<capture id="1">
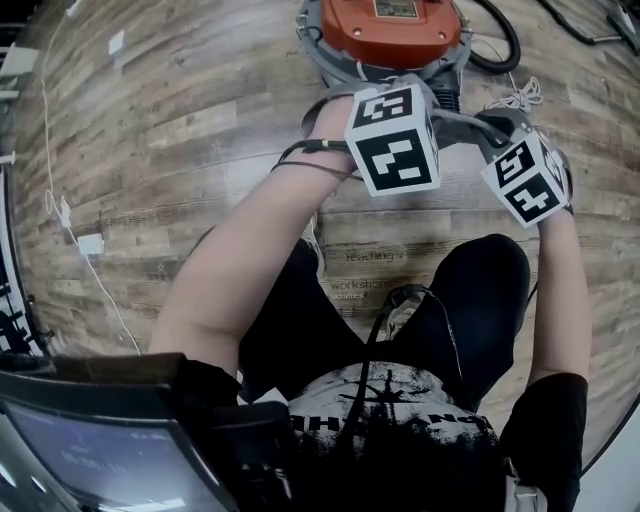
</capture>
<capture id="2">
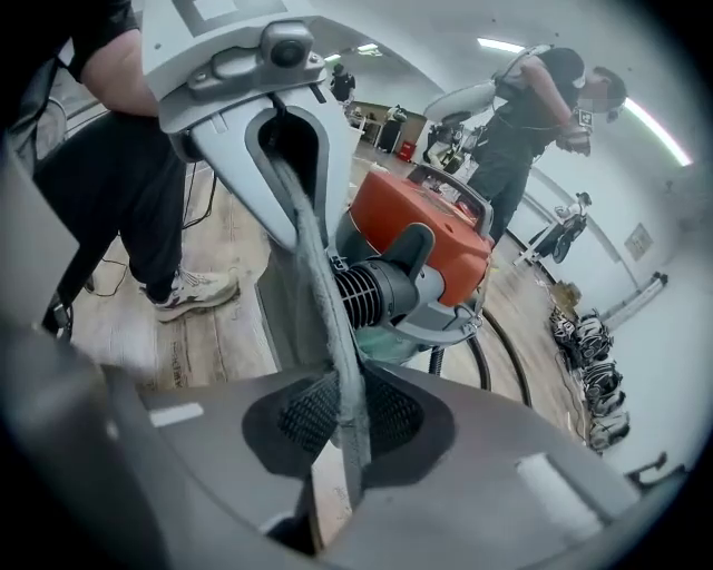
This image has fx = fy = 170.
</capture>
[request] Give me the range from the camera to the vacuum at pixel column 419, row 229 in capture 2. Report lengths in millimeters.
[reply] 121
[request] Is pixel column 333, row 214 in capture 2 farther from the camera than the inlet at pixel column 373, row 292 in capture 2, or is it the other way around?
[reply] inlet at pixel column 373, row 292 in capture 2
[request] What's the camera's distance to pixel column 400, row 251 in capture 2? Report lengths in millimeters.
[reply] 141
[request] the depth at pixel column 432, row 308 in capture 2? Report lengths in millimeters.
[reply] 178
